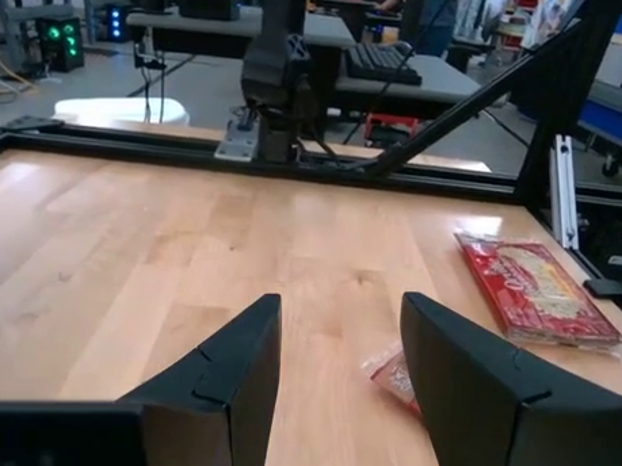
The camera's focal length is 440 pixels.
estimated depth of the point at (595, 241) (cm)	65.4
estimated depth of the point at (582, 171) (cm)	335.3
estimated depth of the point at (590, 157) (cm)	362.1
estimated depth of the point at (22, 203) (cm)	46.7
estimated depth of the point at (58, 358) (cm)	29.6
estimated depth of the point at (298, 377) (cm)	31.1
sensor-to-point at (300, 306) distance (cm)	37.7
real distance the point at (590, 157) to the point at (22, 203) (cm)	412.2
